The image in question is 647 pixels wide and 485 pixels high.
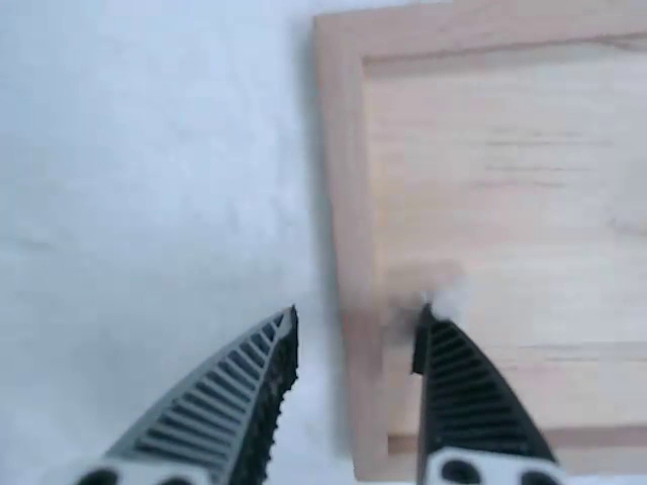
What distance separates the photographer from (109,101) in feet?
0.371

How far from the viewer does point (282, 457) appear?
13.7cm

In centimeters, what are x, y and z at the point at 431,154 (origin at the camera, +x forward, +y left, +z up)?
(11.4, -2.7, 2.2)

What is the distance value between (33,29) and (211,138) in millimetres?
49

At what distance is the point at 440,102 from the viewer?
0.362ft

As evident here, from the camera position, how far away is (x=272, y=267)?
0.122 metres

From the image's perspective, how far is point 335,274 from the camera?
12.2 centimetres

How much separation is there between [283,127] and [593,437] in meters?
0.123

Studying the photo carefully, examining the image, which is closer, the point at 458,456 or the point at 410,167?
the point at 458,456

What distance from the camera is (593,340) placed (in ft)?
0.408

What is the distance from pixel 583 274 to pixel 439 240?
39 mm

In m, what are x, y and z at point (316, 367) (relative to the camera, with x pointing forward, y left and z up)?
(0.129, 0.002, -0.035)

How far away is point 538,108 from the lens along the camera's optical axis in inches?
4.30

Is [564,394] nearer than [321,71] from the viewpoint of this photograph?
No

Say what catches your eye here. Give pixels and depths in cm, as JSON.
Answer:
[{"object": "tray", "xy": [342, 181], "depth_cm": 11.4}]

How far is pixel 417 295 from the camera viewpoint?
0.404 feet

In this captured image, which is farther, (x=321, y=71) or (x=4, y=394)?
(x=4, y=394)

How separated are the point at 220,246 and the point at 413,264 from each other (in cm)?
5.2
